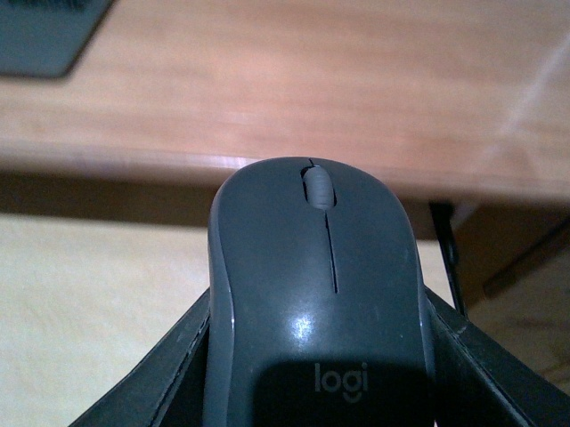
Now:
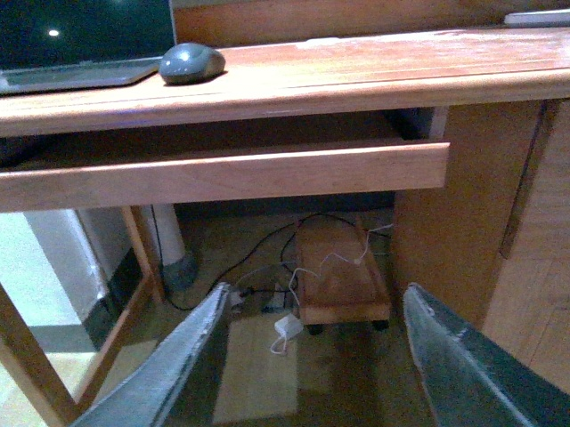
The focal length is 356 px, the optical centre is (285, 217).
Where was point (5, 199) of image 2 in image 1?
out of view
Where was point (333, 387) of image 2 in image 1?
hidden
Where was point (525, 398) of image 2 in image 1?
on the gripper
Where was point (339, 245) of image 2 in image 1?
hidden
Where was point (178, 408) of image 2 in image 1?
on the gripper
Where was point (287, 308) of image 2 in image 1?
hidden
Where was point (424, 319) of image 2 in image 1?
on the gripper
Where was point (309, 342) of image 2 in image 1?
hidden
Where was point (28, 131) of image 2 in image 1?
out of view
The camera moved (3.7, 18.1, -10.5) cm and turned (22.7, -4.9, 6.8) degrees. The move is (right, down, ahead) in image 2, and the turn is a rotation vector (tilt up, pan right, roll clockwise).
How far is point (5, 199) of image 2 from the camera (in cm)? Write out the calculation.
In image 1: out of view, so can't triangulate
Depth ≈ 36.7 cm
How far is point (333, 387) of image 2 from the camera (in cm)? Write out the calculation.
In image 1: hidden, so can't triangulate
Depth ≈ 88.3 cm
